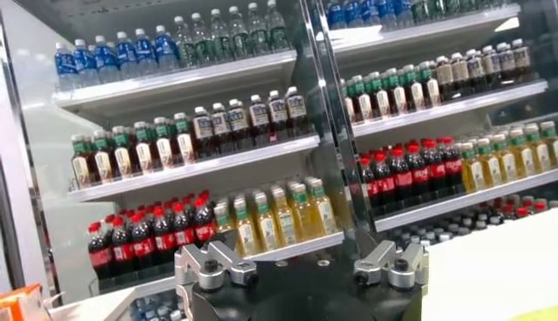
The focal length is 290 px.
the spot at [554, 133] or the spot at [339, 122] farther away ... spot at [554, 133]
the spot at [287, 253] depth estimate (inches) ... 39.0
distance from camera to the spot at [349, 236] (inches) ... 38.6
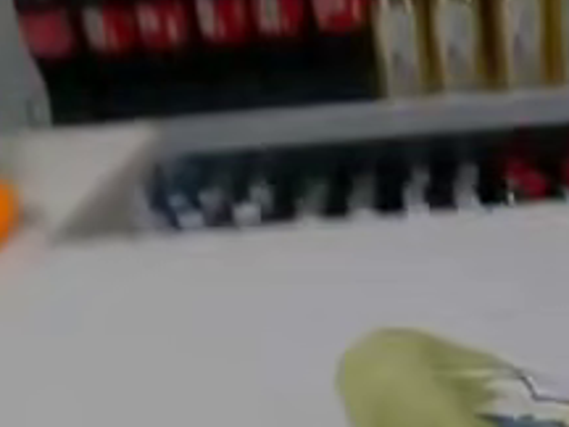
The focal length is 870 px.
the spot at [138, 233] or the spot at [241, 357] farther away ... spot at [138, 233]
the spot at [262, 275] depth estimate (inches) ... 21.3
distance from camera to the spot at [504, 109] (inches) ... 40.8
